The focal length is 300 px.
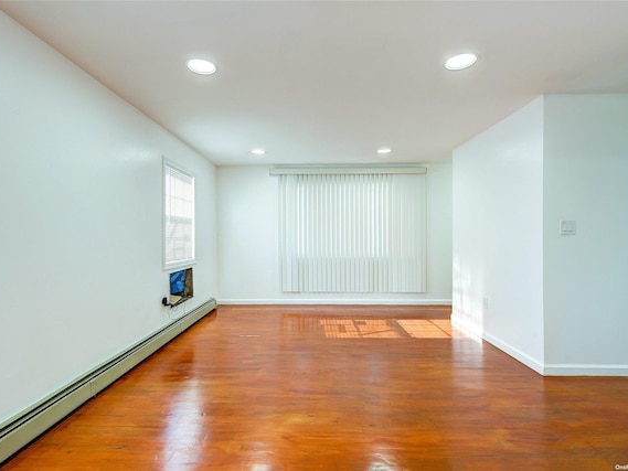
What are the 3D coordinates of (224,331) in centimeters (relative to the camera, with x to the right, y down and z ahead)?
(-113, 121, 370)

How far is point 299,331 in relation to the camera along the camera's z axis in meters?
3.71

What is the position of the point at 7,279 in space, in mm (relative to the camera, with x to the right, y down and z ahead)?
(-1600, 231, 1486)

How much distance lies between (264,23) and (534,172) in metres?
2.50

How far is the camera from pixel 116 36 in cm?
170

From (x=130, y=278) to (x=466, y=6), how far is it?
9.95 feet

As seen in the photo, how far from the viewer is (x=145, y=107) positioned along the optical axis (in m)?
2.69

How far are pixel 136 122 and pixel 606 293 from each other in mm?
4334

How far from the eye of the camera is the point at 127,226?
254 centimetres

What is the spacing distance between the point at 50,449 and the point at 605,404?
352cm

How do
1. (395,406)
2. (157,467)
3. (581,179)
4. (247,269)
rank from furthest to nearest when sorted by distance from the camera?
(247,269) → (581,179) → (395,406) → (157,467)

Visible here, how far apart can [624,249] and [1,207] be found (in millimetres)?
4291

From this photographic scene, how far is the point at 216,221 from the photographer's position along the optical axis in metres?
5.13

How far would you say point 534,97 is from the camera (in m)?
2.64

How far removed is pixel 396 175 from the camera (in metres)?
5.09

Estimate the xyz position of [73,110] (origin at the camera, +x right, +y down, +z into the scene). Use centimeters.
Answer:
(-163, -84, 195)

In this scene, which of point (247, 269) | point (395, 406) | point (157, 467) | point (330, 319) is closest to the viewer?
point (157, 467)

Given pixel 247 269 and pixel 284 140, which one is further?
pixel 247 269

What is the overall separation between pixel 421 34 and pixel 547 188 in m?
1.76

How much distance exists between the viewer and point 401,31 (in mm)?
1713

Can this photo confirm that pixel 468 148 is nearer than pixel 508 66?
No

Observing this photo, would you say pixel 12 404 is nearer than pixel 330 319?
Yes

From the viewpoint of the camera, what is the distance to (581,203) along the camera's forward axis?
2.58 metres
